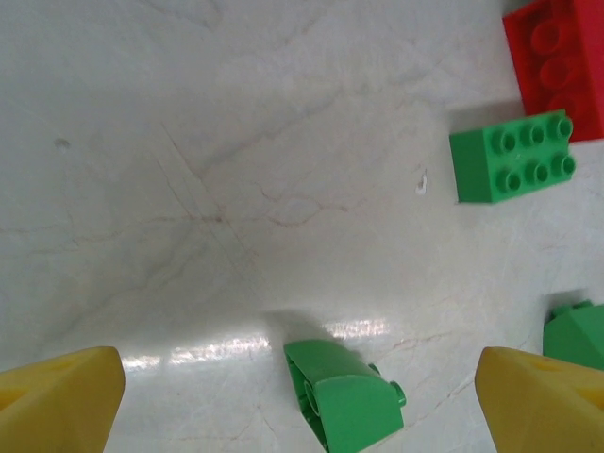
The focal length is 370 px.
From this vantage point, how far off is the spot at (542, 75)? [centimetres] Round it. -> 17 centimetres
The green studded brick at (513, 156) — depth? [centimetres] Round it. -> 15 centimetres
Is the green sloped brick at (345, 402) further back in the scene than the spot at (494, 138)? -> no
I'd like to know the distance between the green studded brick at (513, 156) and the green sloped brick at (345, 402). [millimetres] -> 119 millimetres
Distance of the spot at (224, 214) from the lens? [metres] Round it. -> 0.13 metres
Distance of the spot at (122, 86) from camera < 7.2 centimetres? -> no
